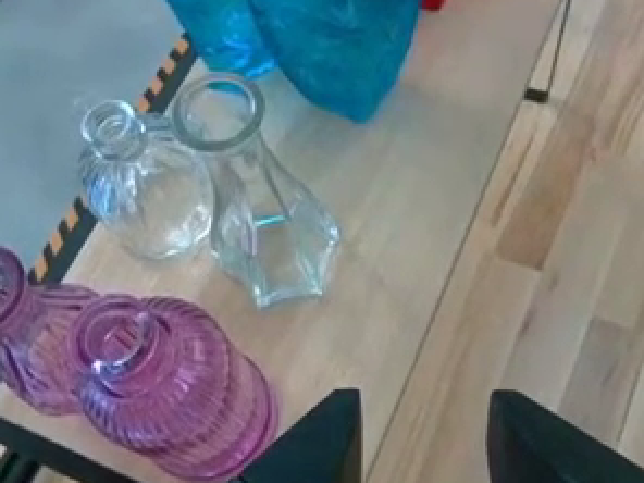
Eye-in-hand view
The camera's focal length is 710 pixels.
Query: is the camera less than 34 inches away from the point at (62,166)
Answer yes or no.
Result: No.
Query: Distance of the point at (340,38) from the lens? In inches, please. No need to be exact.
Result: Roughly 14 inches.
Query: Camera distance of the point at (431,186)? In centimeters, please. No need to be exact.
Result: Depth: 39 centimeters.
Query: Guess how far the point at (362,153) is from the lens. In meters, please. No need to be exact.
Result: Close to 0.41 meters.
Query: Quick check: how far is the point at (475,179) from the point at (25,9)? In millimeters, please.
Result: approx 1846 millimeters
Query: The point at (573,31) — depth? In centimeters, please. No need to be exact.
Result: Depth: 61 centimeters.
